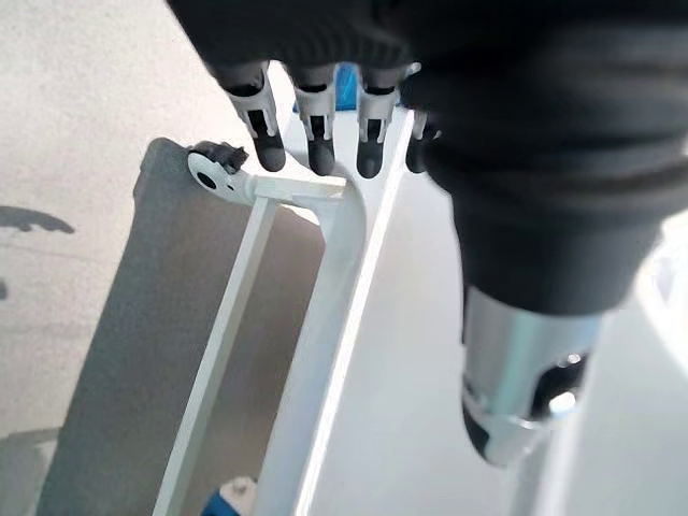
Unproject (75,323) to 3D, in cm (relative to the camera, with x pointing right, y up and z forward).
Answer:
(-41.8, -6.3, 52.1)

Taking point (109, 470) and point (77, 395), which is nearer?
point (77, 395)

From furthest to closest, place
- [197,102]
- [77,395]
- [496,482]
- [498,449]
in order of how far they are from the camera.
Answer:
[197,102]
[77,395]
[496,482]
[498,449]

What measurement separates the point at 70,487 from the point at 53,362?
22.4cm

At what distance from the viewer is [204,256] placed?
66.1cm

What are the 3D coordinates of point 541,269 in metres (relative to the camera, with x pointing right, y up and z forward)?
(0.032, 0.002, 0.058)

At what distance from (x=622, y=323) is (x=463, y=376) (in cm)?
12.5

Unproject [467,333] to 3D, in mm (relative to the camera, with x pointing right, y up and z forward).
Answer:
(26, -12, 77)

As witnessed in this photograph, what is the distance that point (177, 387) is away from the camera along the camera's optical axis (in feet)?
2.193

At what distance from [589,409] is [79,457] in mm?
726

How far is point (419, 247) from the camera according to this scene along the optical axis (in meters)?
0.210

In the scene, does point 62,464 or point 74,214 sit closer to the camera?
point 74,214

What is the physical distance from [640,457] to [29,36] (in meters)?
0.715

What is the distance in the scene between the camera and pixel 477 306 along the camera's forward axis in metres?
0.070

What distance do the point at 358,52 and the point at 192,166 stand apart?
60.6cm

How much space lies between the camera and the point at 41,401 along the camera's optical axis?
508 mm

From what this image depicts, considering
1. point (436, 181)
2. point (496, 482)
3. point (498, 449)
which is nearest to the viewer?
point (436, 181)

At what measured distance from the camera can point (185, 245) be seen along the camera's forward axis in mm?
629

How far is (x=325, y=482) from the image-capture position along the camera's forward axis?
199 mm

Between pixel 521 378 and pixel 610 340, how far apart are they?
0.125 m

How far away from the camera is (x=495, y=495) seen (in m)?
0.162

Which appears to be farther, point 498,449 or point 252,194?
point 252,194

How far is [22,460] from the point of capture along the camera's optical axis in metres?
0.505
